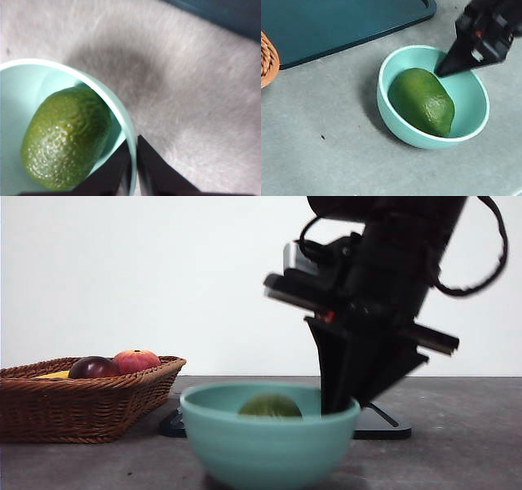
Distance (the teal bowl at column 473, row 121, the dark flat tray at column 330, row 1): 24.9 cm
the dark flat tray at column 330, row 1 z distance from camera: 52.2 cm
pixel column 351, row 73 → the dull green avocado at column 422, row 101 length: 10.2 cm
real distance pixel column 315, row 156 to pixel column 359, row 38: 17.7 cm
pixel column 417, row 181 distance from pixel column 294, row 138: 13.5 cm
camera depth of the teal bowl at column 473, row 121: 41.8 cm
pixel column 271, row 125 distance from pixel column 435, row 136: 16.8 cm
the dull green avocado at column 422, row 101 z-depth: 40.8 cm
